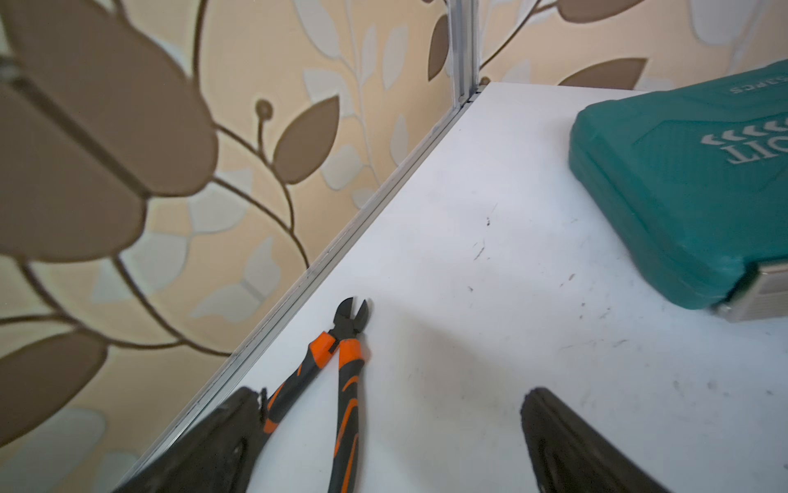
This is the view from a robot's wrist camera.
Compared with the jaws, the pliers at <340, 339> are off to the left.
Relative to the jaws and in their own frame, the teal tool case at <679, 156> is 9 in right, 2 in up and 6 in forward.
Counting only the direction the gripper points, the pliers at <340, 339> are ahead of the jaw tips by 4 in.
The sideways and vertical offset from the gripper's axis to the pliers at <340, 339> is 2 in left and 3 in down.
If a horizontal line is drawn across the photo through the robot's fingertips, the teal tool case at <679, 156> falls above it.
